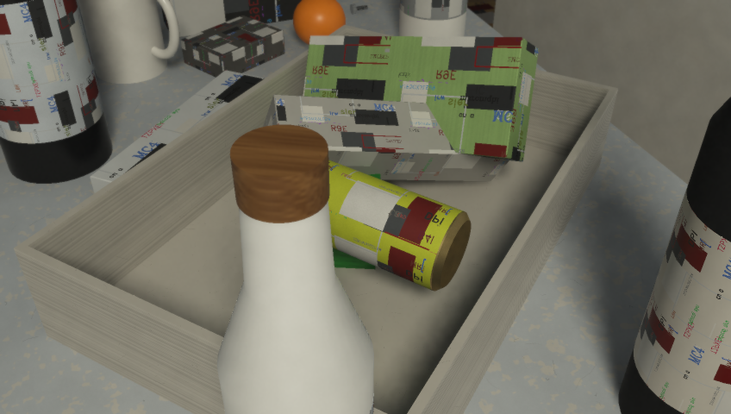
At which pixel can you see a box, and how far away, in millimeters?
(233, 47), 756 millimeters

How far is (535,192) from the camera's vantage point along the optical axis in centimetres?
59.2

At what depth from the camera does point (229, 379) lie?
259mm

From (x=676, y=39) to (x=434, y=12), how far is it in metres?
0.297

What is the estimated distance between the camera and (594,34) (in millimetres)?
986

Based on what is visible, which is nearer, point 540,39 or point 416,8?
point 416,8

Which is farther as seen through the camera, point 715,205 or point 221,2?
point 221,2

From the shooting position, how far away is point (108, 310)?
0.404 meters

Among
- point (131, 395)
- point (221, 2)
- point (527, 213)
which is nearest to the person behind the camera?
point (131, 395)

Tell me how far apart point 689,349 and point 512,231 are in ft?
0.690

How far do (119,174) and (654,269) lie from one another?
15.98 inches

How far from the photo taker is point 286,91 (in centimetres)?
62.2

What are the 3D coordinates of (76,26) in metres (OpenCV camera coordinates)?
(-0.227, -0.142, 0.563)

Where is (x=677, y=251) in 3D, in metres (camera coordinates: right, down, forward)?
(0.150, 0.021, 0.346)

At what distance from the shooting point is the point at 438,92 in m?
0.553

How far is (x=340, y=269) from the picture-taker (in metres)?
0.516

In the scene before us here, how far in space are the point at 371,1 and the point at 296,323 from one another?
0.761 metres

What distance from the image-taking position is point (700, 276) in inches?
13.05
